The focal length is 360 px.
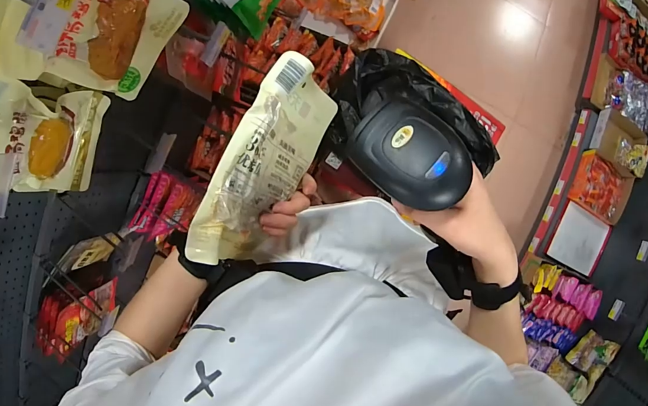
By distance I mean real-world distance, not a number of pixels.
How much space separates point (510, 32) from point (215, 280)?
4.931 ft

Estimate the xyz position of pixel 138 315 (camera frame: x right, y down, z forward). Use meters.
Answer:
(-0.211, 0.137, 0.369)

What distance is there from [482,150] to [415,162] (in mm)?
491

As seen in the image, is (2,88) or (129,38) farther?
(129,38)

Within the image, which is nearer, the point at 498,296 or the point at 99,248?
the point at 498,296

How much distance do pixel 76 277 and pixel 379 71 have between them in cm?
80.3

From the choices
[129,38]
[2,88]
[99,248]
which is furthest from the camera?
[99,248]

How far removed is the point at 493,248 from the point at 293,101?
0.24 m

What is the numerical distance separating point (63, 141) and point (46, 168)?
1.59 inches

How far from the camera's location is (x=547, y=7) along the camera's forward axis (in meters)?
1.26

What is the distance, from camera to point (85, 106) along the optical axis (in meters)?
0.37

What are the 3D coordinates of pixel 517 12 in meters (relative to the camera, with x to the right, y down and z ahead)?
(0.873, -0.800, 1.276)

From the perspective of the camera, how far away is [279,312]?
276mm

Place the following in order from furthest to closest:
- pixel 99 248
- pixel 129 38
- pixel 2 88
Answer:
pixel 99 248, pixel 129 38, pixel 2 88

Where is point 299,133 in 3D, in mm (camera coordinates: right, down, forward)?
(-27, -76, 395)

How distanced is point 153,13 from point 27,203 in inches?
15.76

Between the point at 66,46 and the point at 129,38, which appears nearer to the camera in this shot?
the point at 66,46

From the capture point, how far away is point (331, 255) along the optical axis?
0.42 metres

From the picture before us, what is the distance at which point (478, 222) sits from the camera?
27.8 centimetres

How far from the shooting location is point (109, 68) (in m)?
0.33

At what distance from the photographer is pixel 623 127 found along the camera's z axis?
112.0 centimetres

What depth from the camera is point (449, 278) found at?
36.3 centimetres

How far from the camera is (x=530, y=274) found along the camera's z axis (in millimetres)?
1163
